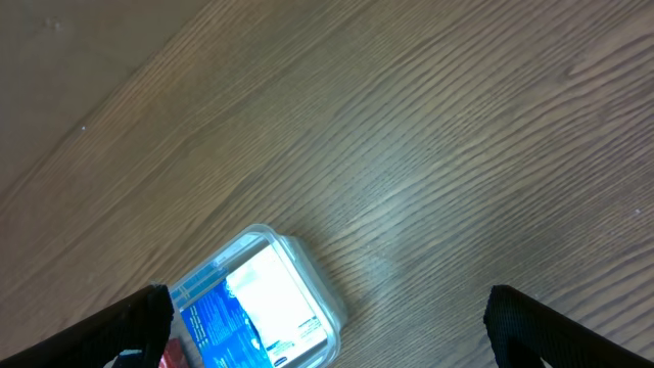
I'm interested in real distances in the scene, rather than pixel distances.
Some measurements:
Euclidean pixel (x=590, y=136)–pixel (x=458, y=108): 0.122 m
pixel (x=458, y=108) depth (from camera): 0.352 m
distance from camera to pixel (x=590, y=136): 0.312 m
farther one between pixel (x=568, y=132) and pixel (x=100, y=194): pixel (x=100, y=194)
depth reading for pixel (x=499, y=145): 0.335 m
